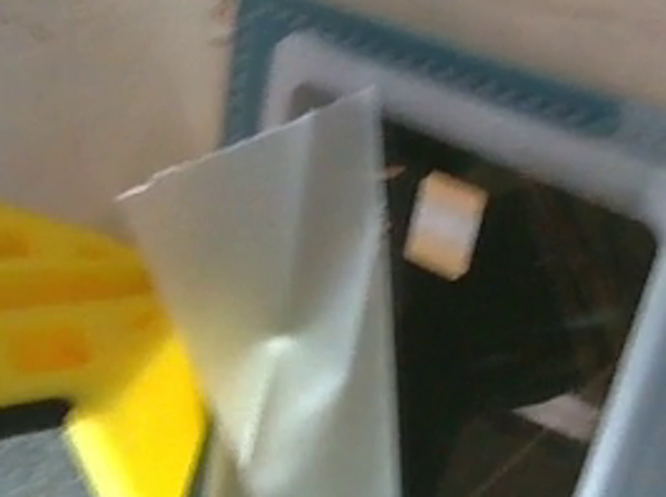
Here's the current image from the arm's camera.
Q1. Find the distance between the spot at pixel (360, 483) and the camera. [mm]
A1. 143 mm

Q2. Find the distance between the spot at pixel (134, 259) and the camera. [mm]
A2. 160 mm

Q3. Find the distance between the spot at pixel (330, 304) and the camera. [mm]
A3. 140 mm

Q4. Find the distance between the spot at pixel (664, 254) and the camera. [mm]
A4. 113 mm

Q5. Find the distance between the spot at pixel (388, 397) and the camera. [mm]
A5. 137 mm

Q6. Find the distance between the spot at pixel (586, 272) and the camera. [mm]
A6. 118 mm

